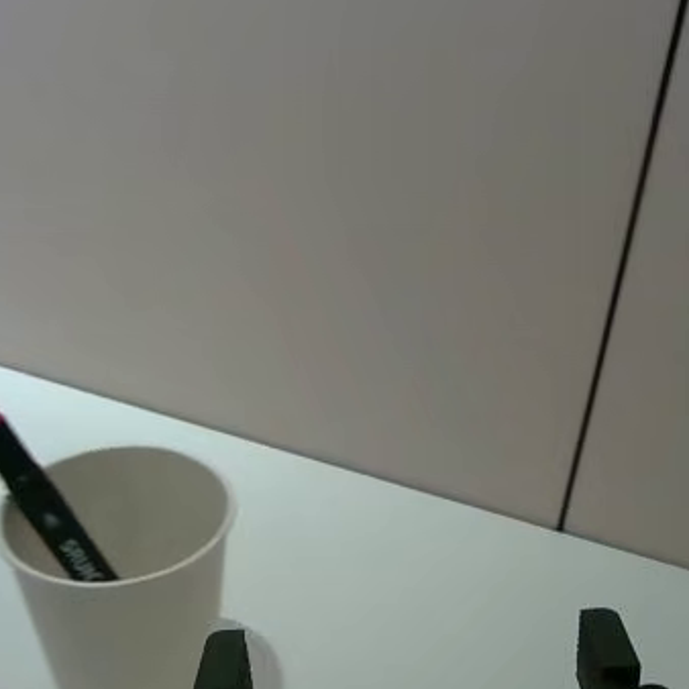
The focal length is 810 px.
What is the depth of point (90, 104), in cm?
48.3
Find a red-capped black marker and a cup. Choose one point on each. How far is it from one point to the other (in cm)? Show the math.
Red-capped black marker: at (35, 494), depth: about 29.7 cm
Cup: at (121, 641), depth: about 29.1 cm
Difference in the image plane: about 6.3 cm
Depth difference = 29.7 - 29.1 = 0.6 cm
Straight-line distance = sqrt(difference in the image plane^2 + depth difference^2) = sqrt(6.3^2 + 0.6^2) = 6.3 cm
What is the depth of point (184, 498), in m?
0.343
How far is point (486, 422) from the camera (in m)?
0.487
